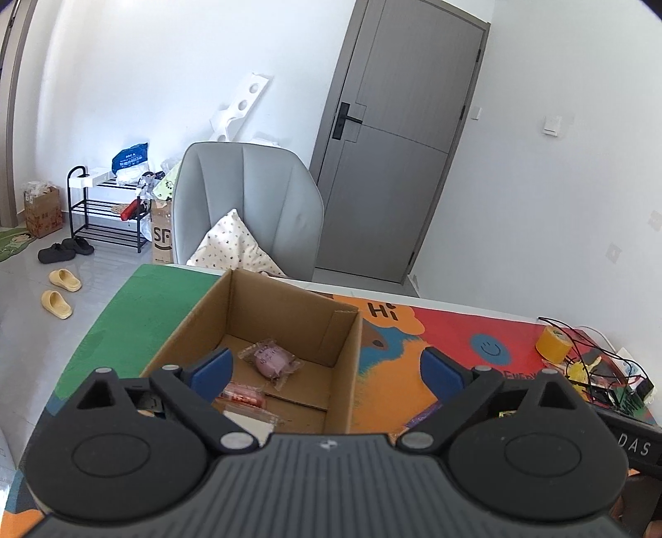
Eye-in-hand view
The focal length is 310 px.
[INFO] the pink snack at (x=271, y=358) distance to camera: 0.31 metres
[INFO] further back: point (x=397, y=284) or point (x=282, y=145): point (x=397, y=284)
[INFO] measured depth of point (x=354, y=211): 1.88 metres
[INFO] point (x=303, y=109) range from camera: 1.55 metres
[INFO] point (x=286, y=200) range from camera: 0.88 metres
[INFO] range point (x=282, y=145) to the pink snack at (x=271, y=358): 1.59 metres
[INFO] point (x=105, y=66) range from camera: 1.20 metres
